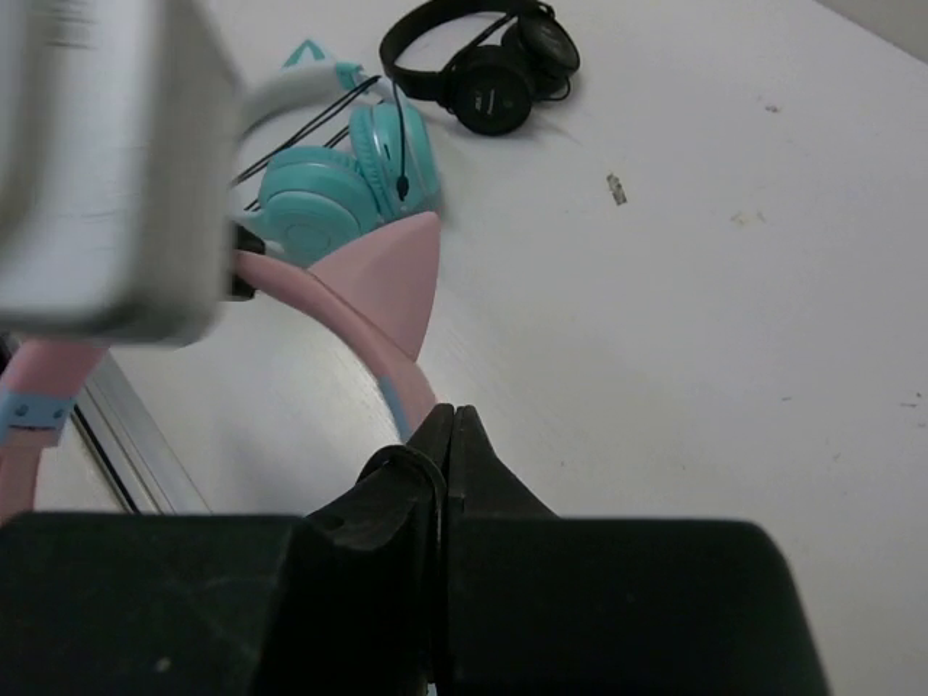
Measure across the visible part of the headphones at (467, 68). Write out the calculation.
Physical size ≈ 16.5 cm
Opposite edges: (384, 68), (579, 68)
Size in pixels = 579 - 384 = 195 px
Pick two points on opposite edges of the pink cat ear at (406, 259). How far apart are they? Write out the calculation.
Physical size ≈ 4.3 cm
Opposite edges: (361, 314), (438, 222)
Size in pixels = √((438 - 361)² + (314 - 222)²) = 120 px
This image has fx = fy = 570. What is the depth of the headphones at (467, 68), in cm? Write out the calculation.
Distance from the camera = focal length · physical size / size in pixels = 570 · 16.5 / 195 = 48.2 cm
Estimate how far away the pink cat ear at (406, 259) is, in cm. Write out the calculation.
Distance from the camera = focal length · physical size / size in pixels = 570 · 4.3 / 120 = 20.4 cm
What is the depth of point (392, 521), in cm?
7.3
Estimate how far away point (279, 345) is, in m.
0.417
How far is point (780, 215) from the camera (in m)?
0.448
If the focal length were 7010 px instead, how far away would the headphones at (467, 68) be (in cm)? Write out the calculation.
Distance from the camera = focal length · physical size / size in pixels = 7010 · 16.5 / 195 = 593.2 cm
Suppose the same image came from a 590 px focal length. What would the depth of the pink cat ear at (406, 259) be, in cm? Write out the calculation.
Distance from the camera = focal length · physical size / size in pixels = 590 · 4.3 / 120 = 21.1 cm
